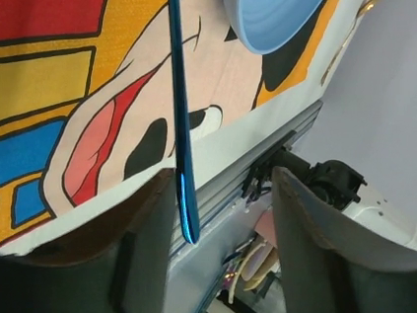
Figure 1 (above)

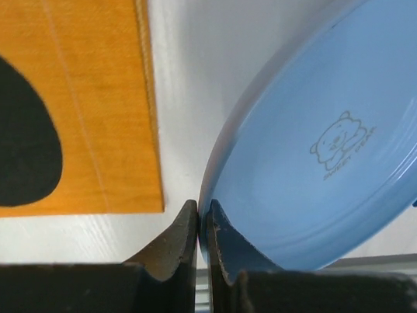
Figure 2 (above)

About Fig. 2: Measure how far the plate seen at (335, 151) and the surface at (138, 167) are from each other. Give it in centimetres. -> 14
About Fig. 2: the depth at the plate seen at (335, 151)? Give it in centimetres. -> 17
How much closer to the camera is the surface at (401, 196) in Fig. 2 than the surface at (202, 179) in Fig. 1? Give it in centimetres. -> 21
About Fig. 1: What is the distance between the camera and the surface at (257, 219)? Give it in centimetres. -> 92
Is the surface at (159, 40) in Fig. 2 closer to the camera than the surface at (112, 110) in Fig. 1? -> Yep.
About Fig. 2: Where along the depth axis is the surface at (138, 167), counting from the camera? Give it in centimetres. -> 23
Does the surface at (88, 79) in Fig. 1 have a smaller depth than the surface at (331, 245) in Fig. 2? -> Yep.
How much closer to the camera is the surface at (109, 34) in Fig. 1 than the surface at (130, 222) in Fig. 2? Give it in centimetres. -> 10
